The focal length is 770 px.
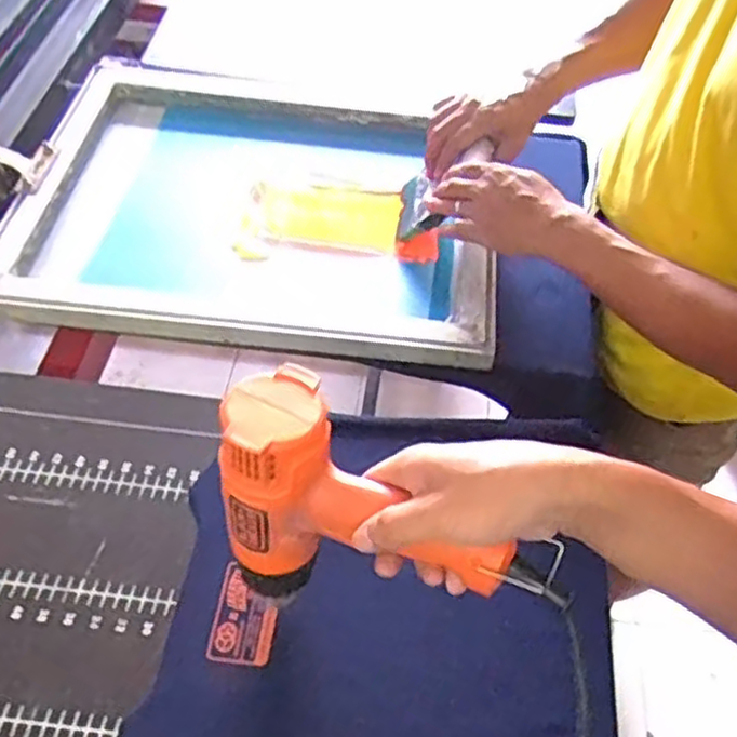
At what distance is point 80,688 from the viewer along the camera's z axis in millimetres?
563

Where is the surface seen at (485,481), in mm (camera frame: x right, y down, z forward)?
(62, 60, 405)

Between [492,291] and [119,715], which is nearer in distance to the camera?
[119,715]

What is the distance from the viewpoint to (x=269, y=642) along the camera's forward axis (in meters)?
0.586

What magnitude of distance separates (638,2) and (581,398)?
1.509 feet

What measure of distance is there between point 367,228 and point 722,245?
0.389 metres

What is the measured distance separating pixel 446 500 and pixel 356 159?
66.0 centimetres

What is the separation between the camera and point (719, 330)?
62.6cm

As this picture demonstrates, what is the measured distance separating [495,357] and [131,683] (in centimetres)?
43.5

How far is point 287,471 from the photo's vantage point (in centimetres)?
44.2

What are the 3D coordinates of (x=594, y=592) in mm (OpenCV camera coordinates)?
(169, 168, 564)

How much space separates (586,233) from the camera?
27.99 inches

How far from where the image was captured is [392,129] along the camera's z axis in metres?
1.034

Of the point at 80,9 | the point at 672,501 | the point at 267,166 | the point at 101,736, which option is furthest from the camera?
the point at 80,9

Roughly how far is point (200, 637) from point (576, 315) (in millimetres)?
492

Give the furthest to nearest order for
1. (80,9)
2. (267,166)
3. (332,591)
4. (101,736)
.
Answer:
1. (80,9)
2. (267,166)
3. (332,591)
4. (101,736)

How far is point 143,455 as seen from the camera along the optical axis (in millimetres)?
702

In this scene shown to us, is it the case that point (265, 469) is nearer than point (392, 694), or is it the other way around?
point (265, 469)

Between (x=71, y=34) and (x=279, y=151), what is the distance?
0.420 meters

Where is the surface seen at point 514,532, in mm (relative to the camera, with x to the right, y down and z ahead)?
(79, 88, 408)

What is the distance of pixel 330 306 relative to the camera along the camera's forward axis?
84.9 centimetres

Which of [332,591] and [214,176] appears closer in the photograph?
[332,591]

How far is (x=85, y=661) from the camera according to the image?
1.887ft
